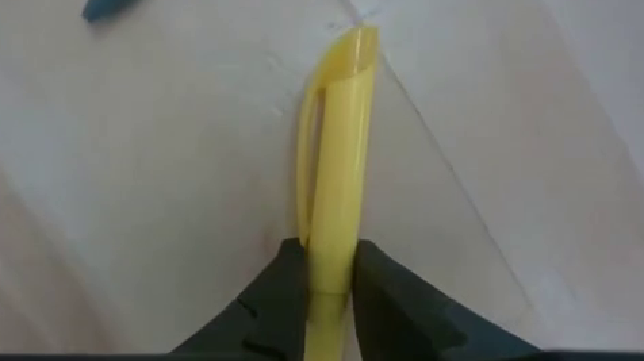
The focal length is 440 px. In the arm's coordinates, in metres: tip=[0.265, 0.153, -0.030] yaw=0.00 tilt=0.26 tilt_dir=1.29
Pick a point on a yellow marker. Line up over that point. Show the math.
Yellow marker: pixel (329, 219)
Going straight down, the gripper lands at: (328, 262)
Error right in the image ≈ -0.003 m
Error up in the image ≈ 0.014 m
Image right, in the arm's axes = (cos(yaw), sin(yaw)) = (cos(0.00), sin(0.00)) = (1.000, 0.000)
Image up, in the arm's axes = (-sin(yaw), cos(yaw)) = (0.000, 1.000)
Move = error right × image right + error up × image up = -0.003 × (1.000, 0.000) + 0.014 × (0.000, 1.000) = (-0.003, 0.014) m
Target = tip + move = (0.265, 0.153) + (-0.003, 0.014) = (0.262, 0.167) m
Distance to move = √((-0.003)² + 0.014²) = 0.014 m
Lined up before moving (within 0.02 m)? 0.014 < 0.02, so yes
